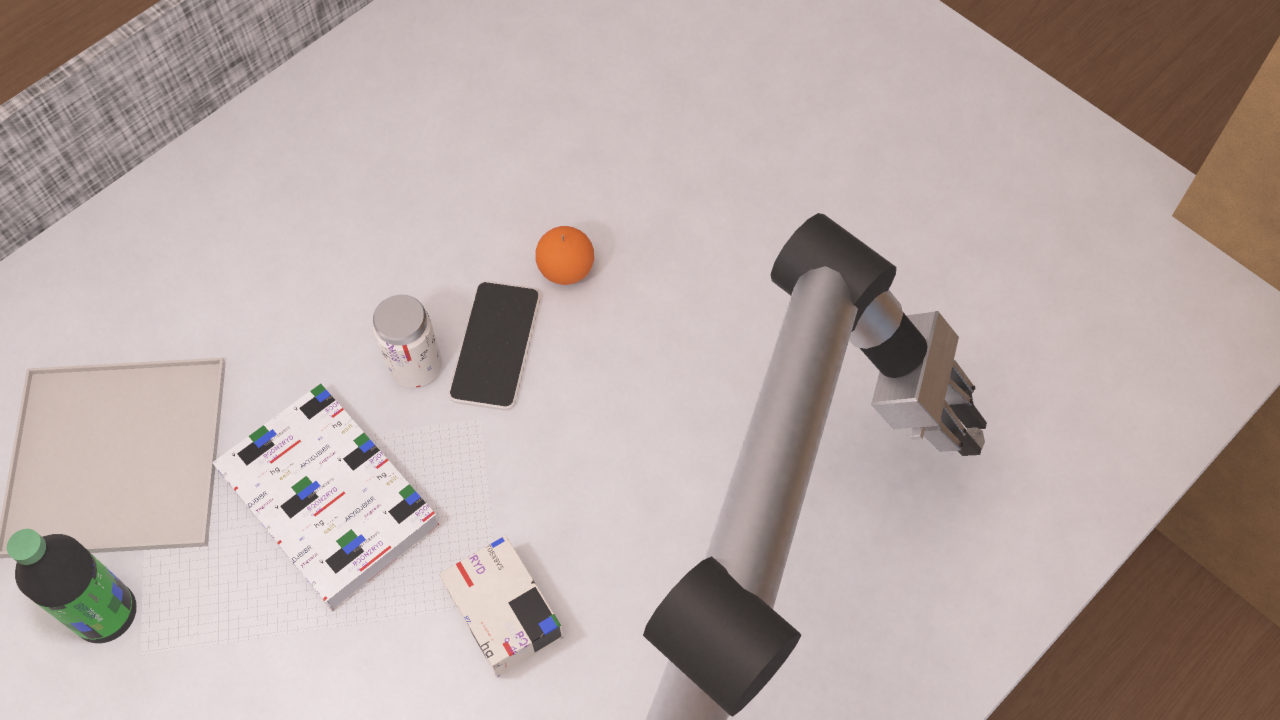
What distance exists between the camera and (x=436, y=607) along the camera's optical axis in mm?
1395

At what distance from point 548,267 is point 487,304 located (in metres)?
0.086

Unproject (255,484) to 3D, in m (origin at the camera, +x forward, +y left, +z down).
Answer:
(1.425, 0.406, 0.131)

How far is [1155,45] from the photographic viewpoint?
8.356 ft

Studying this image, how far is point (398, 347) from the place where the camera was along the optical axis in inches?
56.31

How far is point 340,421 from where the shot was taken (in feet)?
4.785

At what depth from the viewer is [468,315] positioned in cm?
155.8

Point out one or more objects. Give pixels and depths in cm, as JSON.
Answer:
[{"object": "tray", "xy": [116, 454], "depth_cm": 147.7}, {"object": "bottle", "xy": [72, 585], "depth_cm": 126.1}]

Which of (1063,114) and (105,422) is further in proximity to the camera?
(1063,114)

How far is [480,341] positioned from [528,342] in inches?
2.15

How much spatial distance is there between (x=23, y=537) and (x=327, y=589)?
0.292 metres

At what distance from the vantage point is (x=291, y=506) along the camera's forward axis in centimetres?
141.3

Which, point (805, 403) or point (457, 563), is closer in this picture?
point (805, 403)

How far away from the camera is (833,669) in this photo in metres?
1.360

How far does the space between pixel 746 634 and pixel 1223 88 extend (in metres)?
2.054

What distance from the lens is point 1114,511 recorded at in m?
1.437

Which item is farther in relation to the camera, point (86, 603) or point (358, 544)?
point (358, 544)

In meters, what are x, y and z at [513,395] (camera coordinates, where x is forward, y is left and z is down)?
(1.500, 0.141, 0.039)
